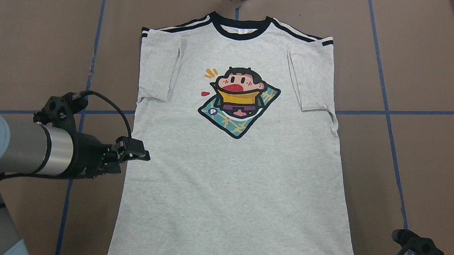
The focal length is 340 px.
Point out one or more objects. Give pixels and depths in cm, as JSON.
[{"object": "grey cartoon print t-shirt", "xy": [235, 118], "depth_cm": 88.5}]
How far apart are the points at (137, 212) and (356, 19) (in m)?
0.82
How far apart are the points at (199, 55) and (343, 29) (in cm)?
42.8
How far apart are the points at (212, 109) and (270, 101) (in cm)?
15.6
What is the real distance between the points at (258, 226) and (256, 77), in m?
0.41
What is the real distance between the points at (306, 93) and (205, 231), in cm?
45.1
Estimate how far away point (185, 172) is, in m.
0.84
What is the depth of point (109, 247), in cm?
76.7
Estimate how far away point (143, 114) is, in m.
0.89
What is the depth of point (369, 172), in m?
0.85
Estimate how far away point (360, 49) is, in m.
0.98
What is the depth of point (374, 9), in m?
1.03
